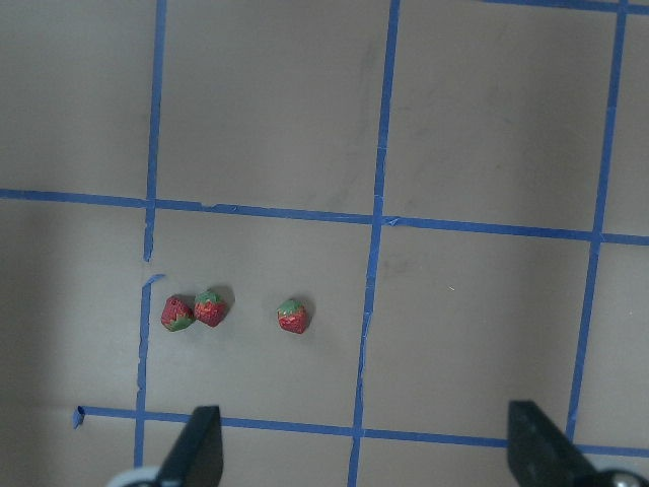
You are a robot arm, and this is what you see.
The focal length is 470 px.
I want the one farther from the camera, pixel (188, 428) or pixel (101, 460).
pixel (101, 460)
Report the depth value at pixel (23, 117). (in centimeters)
49.7 centimeters
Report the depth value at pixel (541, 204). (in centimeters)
49.9 centimeters
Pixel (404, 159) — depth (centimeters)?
49.7 centimeters
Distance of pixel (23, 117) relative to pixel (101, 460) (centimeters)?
38.7 centimeters
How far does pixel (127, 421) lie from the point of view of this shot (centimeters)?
52.9 centimeters
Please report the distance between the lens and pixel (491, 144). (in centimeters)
49.4 centimeters
